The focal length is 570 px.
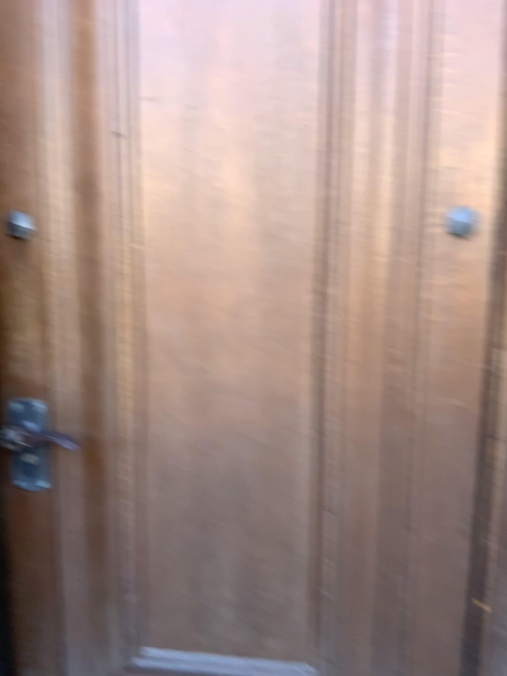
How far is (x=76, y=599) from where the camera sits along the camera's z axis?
1.37 meters

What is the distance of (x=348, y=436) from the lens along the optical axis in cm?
122

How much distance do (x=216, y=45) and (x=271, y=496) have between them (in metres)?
0.96

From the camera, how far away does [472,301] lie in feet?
3.77

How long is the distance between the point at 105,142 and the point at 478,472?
1045 mm

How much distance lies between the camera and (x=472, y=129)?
1.11m

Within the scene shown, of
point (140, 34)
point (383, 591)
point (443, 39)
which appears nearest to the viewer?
point (443, 39)

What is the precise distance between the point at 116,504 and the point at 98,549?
13cm

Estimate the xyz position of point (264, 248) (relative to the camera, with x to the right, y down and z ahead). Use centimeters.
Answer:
(2, -19, 120)

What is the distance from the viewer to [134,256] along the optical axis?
122cm

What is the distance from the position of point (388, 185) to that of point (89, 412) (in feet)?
2.69

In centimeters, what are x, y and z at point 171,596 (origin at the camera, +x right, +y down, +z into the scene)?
(-19, 61, 133)

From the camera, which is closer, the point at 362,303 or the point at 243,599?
the point at 362,303

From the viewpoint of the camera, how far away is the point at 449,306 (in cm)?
116

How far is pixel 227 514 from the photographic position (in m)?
1.29

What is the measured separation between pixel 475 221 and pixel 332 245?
283 mm

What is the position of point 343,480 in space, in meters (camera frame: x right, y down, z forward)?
(0.19, 0.31, 1.23)

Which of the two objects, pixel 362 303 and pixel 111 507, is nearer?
pixel 362 303

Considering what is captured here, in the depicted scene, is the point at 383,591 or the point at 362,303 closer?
the point at 362,303

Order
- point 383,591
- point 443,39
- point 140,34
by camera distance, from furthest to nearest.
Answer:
point 383,591, point 140,34, point 443,39

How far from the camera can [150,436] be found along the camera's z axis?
1286 millimetres

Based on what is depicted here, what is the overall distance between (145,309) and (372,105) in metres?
0.63

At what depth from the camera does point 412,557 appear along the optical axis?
1.24 m
